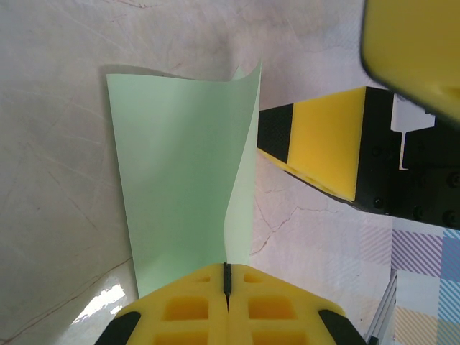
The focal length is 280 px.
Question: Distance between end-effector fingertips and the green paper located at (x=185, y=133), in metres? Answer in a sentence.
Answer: The green paper located at (x=185, y=133) lies roughly 0.059 m from the fingertips.

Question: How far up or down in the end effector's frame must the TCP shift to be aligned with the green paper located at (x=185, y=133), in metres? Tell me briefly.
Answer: Go 0.036 m up.

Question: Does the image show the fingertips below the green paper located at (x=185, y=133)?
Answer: Yes.

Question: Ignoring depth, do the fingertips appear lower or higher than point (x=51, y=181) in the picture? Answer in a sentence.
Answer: The fingertips are lower in the picture.

